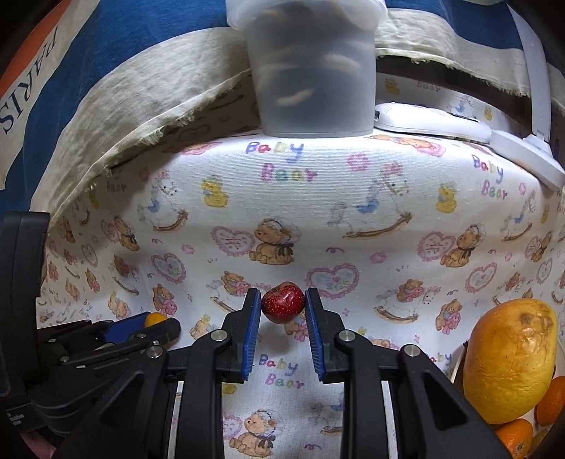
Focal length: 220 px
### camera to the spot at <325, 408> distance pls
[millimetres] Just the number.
113

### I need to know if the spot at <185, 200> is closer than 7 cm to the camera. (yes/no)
No

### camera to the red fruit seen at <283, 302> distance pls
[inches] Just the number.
4.4

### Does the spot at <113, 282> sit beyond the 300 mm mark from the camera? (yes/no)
No

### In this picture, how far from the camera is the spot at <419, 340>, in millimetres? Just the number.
140

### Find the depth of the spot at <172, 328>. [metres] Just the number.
0.151

